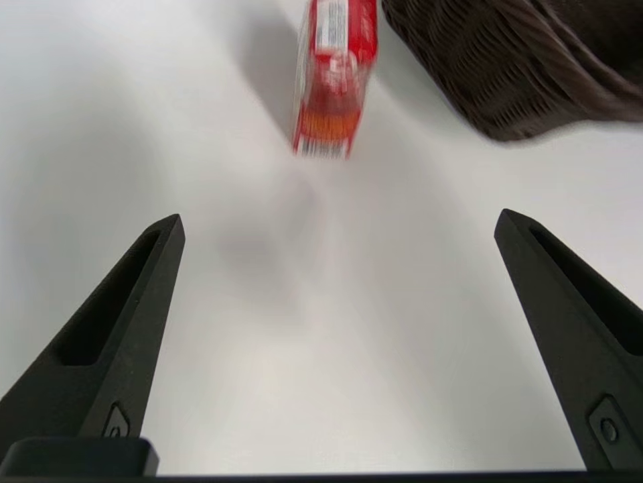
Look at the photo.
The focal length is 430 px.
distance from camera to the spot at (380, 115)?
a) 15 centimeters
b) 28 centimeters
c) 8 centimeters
b
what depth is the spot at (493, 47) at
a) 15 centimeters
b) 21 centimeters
b
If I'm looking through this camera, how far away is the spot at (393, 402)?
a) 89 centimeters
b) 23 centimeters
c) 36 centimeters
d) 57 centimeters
b
